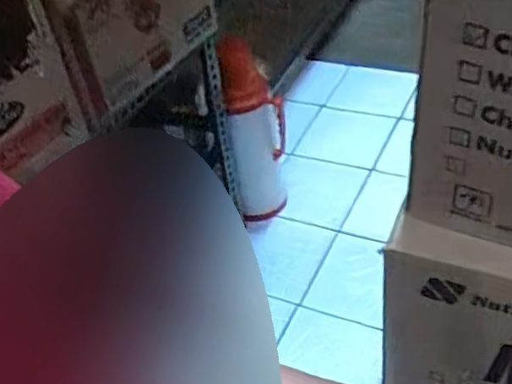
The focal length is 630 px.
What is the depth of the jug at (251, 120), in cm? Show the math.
Edges: (240, 36), (266, 226)
Actual size ≈ 37.3 cm
Size in the image = √((266 − 240)² + (226 − 36)²) = 192 px
Depth = focal length × actual size / size in the image = 630 × 37.3 / 192 = 122.4 cm
